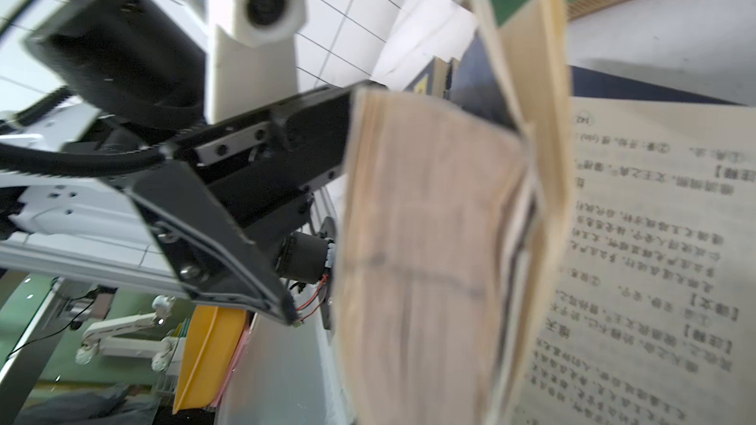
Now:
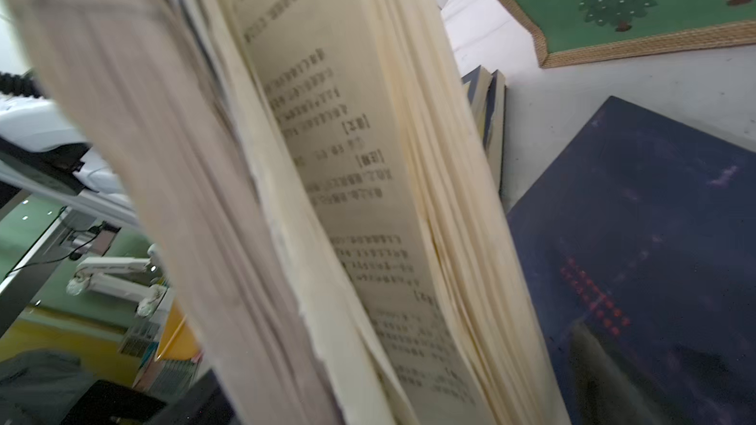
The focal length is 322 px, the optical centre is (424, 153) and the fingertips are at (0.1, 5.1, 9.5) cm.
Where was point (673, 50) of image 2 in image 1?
[607, 5]
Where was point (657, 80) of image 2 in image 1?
[597, 37]
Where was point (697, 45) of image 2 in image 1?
out of view
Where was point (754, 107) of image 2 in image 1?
[685, 46]
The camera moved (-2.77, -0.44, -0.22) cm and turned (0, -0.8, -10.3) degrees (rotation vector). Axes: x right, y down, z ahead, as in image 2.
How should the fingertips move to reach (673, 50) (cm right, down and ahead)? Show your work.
In image 1: (607, 5)
Lens distortion: small
Without the rotation = (607, 5) rotated by (0, 0.8, 10.3) degrees = (637, 40)
Shift in x = 637 − 673 = -36 px
Pixels from centre = 637 − 424 = 213 px
Depth = (focal length × move right − pixels from centre × move ahead) ÷ shift = (322 × (-2.77) − 213 × (-0.22)) ÷ (-36) = (-891.94 − (-46.86)) ÷ (-36) = -845.08 ÷ (-36) = 23.5 cm
Right of the camera ≈ 18.2 cm
Down from the camera ≈ -7.0 cm
Offset = (right, down, depth) − fingertips = (18.2, -7.0, 23.5) − (0.1, 5.1, 9.5) = (18.1, -12.1, 14.0) cm
Between the fingers? no
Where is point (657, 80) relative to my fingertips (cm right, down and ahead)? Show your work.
In image 1: (597, 37)
Lens distortion: small
Without the rotation = (597, 37) rotated by (0, 0.8, 10.3) degrees = (621, 70)
Shift in x = 621 − 657 = -36 px
Pixels from centre = 621 − 424 = 197 px
Depth = (focal length × move right − pixels from centre × move ahead) ÷ shift = (322 × (-2.77) − 197 × (-0.22)) ÷ (-36) = (-891.94 − (-43.34)) ÷ (-36) = -848.6 ÷ (-36) = 23.6 cm
Right of the camera ≈ 17.1 cm
Down from the camera ≈ -5.0 cm
Offset = (right, down, depth) − fingertips = (17.1, -5.0, 23.6) − (0.1, 5.1, 9.5) = (17.0, -10.1, 14.1) cm
Between the fingers? no
